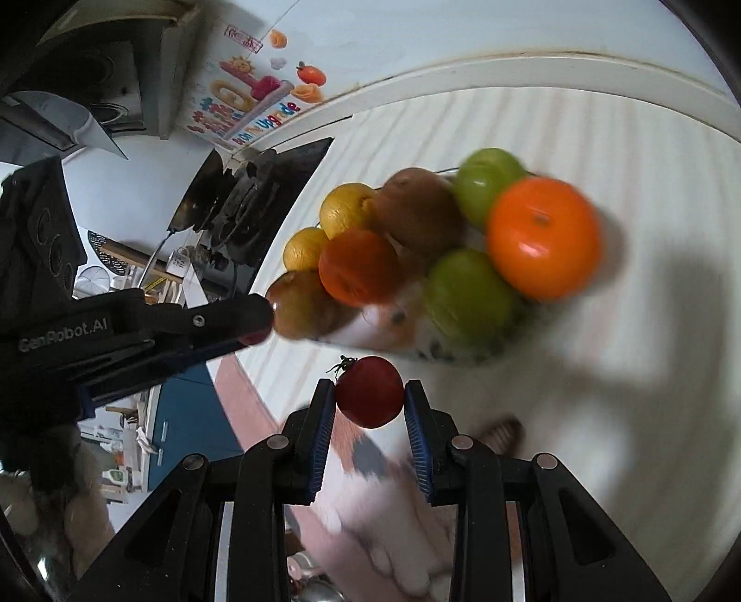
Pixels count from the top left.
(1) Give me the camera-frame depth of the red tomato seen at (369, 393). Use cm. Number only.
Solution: 11.6
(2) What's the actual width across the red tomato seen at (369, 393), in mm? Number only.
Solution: 30
